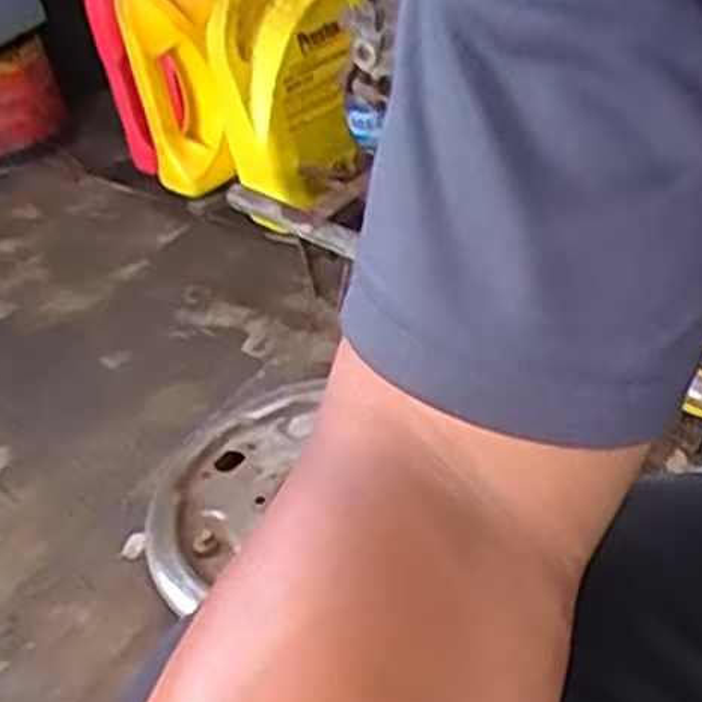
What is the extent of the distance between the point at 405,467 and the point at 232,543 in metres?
0.652

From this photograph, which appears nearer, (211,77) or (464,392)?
(464,392)

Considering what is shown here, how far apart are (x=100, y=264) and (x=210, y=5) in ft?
1.071

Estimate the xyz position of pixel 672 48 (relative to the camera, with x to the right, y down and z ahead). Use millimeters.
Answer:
(67, -63, 221)

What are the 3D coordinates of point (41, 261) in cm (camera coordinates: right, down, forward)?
(-33.1, -9.5, 116.5)

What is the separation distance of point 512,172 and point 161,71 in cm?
86.2

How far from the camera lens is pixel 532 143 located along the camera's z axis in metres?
0.227

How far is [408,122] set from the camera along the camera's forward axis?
0.250m

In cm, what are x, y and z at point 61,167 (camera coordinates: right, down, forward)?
(-31.4, -19.8, 118.6)

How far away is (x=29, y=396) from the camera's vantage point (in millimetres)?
1035

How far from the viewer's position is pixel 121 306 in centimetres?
112.5

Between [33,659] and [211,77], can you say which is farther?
[211,77]

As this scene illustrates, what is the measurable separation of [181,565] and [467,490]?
0.638 metres

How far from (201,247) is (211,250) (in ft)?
0.045

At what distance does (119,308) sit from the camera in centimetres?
112.3

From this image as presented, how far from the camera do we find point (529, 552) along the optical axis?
252 millimetres

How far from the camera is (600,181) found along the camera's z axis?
22.8 centimetres

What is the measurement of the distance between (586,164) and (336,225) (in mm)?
735

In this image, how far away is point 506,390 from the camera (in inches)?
9.29

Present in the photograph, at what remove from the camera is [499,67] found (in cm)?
22.9

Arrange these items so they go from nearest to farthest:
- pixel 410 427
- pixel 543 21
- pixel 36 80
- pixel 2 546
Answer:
pixel 543 21 < pixel 410 427 < pixel 2 546 < pixel 36 80

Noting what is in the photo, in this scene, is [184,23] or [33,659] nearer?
[33,659]

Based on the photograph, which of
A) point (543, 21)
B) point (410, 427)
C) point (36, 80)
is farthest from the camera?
point (36, 80)
